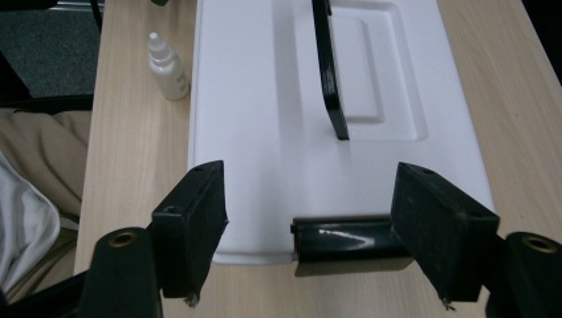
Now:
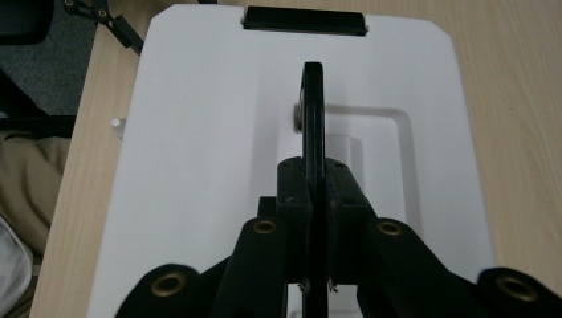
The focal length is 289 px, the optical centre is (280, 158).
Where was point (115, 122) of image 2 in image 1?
[154, 43]
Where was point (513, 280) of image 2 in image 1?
on the gripper
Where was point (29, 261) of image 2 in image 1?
[56, 213]
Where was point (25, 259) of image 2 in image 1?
[52, 210]
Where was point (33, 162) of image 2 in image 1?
[48, 127]
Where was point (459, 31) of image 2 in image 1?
out of view
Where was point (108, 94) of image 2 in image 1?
[124, 50]
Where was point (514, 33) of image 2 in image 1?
out of view
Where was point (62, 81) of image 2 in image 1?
[36, 94]
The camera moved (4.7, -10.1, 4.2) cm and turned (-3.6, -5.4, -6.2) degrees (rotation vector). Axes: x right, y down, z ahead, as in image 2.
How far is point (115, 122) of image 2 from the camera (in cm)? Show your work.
Same point in image 1: (154, 43)
Lens distortion: small
Without the rotation = (154, 43) rotated by (3.6, 5.4, 6.2) degrees = (196, 14)
Shift in y = 14 − 122 = -108 px
Pixels from centre = 14 − 158 = -144 px
Depth = (focal length × move down − pixels from centre × move ahead) / shift = (289 × (-10.1) − (-144) × 4.2) / (-108) = (-2918.9 − (-604.8)) / (-108) = -2314.1 / (-108) = 21.4 cm
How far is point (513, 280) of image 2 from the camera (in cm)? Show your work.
Same point in image 1: it moves with the camera, so can't triangulate
Depth ≈ 5.5 cm
